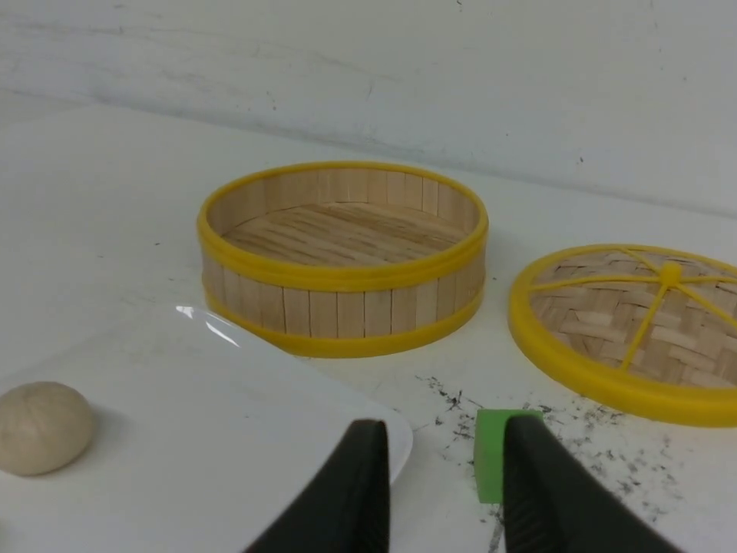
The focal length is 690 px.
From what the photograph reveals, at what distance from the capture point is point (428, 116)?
0.809 m

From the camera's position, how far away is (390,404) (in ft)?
1.408

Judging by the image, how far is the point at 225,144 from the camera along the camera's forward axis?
0.891m

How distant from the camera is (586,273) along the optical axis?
0.514 meters

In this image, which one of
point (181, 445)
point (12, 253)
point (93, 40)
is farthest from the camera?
point (93, 40)

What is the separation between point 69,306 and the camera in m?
0.536

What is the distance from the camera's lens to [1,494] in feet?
1.206

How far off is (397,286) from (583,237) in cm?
26.8

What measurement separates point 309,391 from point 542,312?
0.578ft

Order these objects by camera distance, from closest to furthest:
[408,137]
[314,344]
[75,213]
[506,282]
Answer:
1. [314,344]
2. [506,282]
3. [75,213]
4. [408,137]

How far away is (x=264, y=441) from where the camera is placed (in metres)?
0.396

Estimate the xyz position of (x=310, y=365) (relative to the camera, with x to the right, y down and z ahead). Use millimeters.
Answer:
(-39, 60, 470)

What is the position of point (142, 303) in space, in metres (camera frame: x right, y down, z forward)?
(-0.169, 0.021, 0.538)

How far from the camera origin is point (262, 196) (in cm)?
60.3

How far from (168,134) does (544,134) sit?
0.483 meters

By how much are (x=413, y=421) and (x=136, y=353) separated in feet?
0.632

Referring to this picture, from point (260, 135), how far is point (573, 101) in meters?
0.409

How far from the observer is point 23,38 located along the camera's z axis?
1099mm

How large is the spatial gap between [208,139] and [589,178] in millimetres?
475

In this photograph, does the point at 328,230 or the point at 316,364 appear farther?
the point at 328,230

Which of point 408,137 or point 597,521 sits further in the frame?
point 408,137

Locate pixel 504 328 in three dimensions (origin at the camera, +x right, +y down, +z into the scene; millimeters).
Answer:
(100, 38, 507)

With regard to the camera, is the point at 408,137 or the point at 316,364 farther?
the point at 408,137
